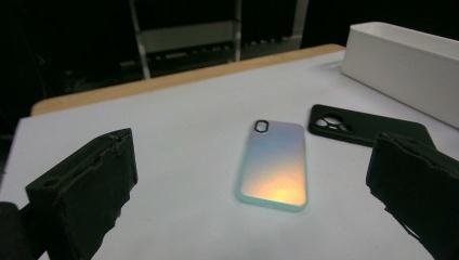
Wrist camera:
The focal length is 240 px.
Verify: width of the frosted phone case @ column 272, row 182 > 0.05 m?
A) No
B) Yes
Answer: B
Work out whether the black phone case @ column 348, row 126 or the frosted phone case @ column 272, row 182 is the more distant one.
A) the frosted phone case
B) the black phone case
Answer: B
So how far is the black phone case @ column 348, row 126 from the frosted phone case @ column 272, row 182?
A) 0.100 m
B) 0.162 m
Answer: B
